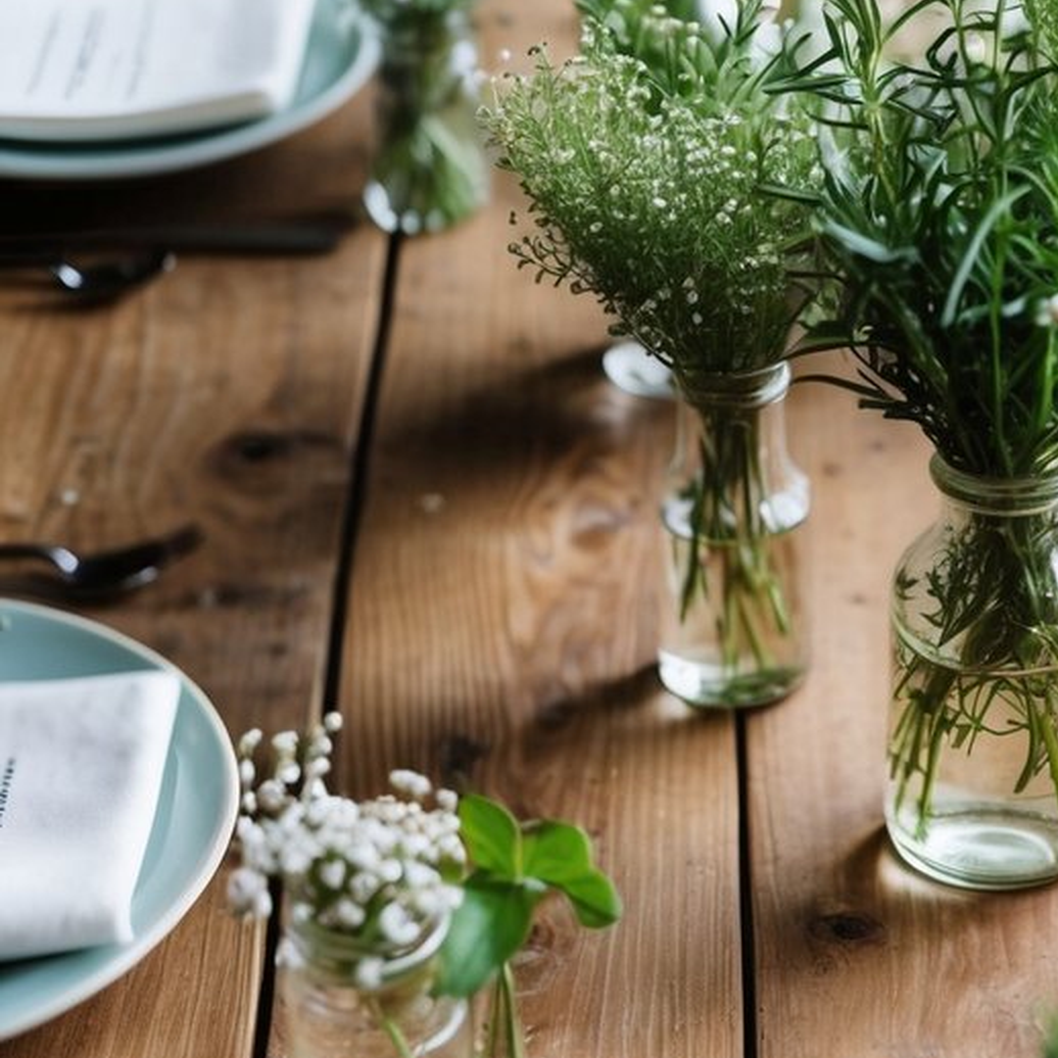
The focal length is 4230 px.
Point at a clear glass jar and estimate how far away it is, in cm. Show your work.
Location: (1001, 687)
Opposite edges: (991, 885), (1012, 483)
Size in the image = √((1012 − 991)² + (885 − 483)²) = 403 px
True size ≈ 14.6 cm
Depth = focal length × true size ÷ size in the image = 4230 × 14.6 ÷ 403 = 153.2 cm
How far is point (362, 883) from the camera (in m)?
1.402
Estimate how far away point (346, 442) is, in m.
1.756
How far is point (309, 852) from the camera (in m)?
1.396
